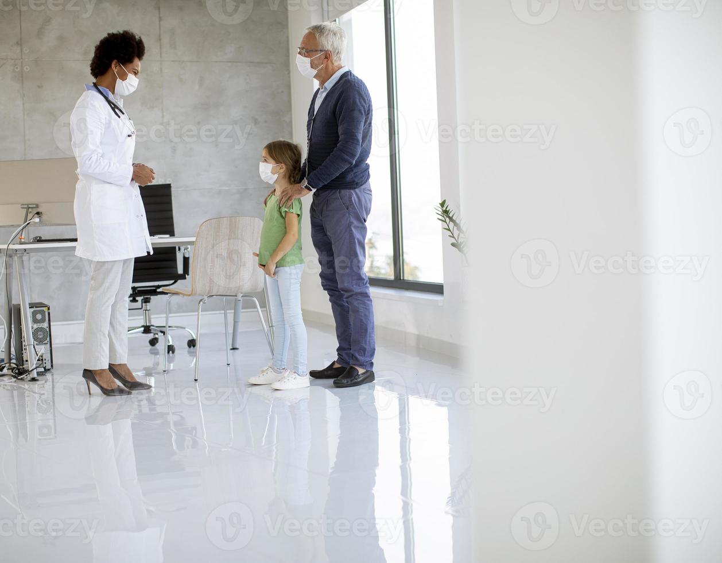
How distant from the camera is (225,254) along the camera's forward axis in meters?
3.60

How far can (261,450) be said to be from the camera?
7.17 ft

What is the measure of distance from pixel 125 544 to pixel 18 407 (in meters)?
1.83

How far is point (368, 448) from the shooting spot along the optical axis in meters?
2.15

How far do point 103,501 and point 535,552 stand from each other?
1.56m

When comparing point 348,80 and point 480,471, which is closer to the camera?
point 480,471

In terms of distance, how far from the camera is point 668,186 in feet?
1.27

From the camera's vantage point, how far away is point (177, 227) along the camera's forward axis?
233 inches

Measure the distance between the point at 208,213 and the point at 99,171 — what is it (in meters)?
3.19

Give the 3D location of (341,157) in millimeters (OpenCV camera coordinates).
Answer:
(-81, -508, 2908)

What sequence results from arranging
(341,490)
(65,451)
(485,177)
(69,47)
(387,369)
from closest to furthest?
(485,177) < (341,490) < (65,451) < (387,369) < (69,47)

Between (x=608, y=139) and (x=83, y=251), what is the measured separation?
281 centimetres

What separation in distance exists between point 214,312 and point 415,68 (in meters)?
2.72

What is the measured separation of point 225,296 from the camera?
3.68 m

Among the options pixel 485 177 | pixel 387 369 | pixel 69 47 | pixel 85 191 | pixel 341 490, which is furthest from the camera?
pixel 69 47

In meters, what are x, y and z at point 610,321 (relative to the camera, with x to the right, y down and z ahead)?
(0.14, 0.02, 0.39)

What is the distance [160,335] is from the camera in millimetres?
5176

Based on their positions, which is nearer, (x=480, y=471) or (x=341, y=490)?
(x=480, y=471)

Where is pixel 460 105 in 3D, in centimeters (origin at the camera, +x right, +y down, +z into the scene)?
(6, -11, 44)

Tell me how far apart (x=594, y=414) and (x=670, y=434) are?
0.14ft

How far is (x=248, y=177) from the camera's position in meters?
6.14

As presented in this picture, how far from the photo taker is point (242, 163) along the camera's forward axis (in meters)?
6.12

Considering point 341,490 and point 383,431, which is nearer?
point 341,490
